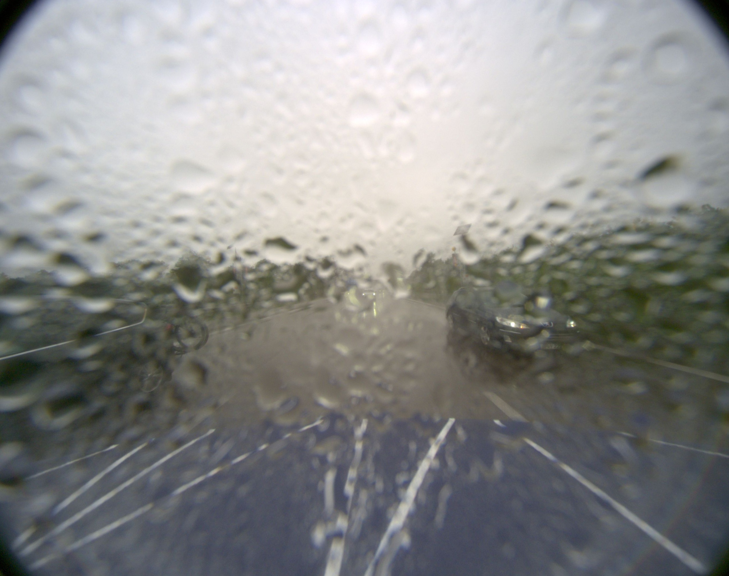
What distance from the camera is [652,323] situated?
6054mm

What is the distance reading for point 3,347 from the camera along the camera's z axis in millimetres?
2670

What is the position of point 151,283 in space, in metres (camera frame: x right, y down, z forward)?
(-17.77, -0.63, 21.25)

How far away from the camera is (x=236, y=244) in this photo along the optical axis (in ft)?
70.7

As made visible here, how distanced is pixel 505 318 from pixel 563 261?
127 feet

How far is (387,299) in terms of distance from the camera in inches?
123

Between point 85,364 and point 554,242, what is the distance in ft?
174

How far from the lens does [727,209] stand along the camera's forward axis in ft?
70.3

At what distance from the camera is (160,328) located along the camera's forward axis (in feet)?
15.5

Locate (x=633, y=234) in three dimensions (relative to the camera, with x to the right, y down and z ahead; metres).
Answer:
(32.22, -6.77, 30.82)

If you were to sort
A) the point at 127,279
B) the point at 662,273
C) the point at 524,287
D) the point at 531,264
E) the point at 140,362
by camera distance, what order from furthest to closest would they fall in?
1. the point at 531,264
2. the point at 127,279
3. the point at 524,287
4. the point at 662,273
5. the point at 140,362

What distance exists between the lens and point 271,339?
870cm

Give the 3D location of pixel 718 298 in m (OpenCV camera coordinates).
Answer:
(6.85, 0.15, 4.97)

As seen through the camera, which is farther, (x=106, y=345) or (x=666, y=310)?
(x=666, y=310)

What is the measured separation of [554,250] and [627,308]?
43.4 meters

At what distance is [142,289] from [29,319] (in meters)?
20.0

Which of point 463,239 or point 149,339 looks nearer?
point 149,339

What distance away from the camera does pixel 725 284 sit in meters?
4.78

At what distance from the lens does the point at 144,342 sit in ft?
12.5

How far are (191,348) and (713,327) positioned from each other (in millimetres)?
10175

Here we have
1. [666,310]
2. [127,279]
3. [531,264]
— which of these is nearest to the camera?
[666,310]

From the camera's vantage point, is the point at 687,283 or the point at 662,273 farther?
the point at 662,273

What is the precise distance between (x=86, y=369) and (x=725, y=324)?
1010cm
